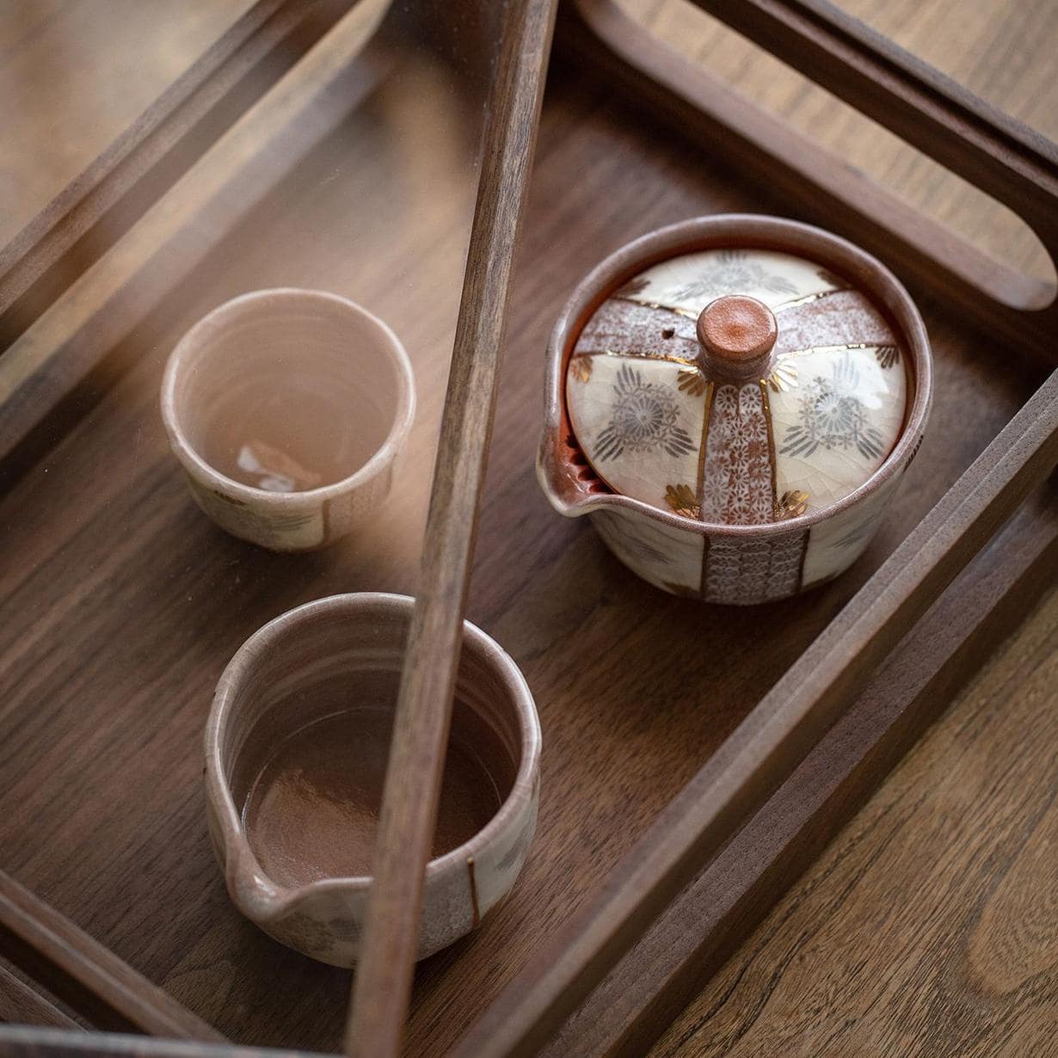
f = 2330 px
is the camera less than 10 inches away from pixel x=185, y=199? Nope
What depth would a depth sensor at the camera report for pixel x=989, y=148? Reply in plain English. The depth is 23.5 inches.
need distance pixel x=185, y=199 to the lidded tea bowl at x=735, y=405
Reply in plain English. My estimate is 6.5 inches.
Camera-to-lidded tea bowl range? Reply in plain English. 22.3 inches, roughly.
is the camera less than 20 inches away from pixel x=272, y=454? Nope
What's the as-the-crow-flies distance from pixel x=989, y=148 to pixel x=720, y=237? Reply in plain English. Approximately 2.8 inches.
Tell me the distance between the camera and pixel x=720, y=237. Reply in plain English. Looks like 23.5 inches.
